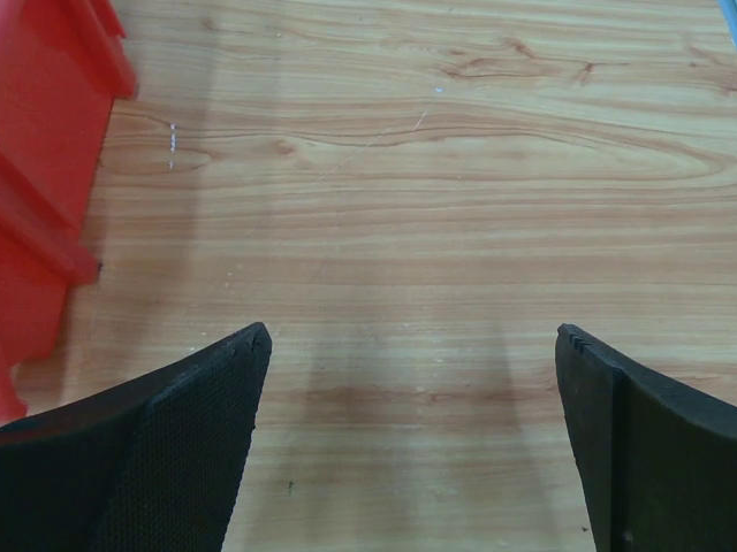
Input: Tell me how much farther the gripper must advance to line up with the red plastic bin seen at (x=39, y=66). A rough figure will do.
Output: 3 in
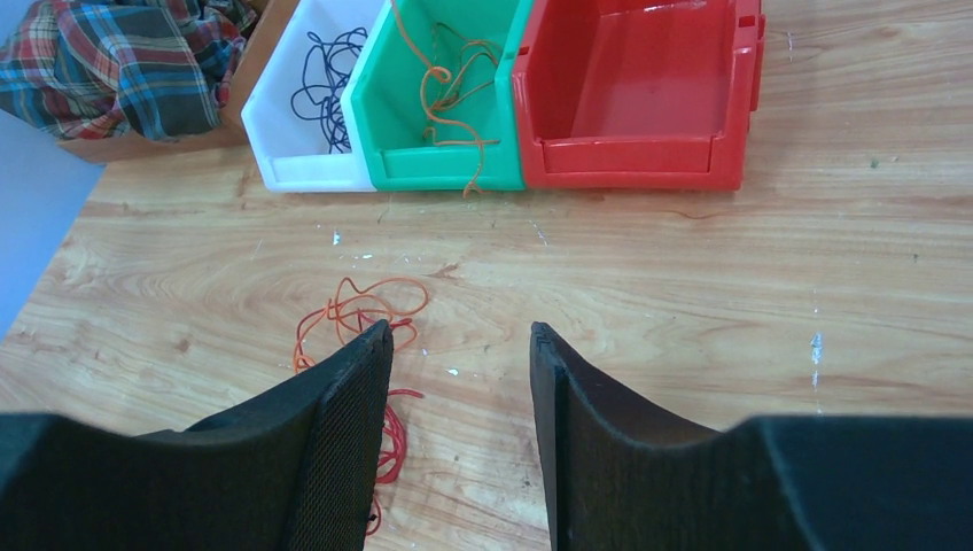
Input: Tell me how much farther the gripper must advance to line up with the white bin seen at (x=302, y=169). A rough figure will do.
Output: 9 in
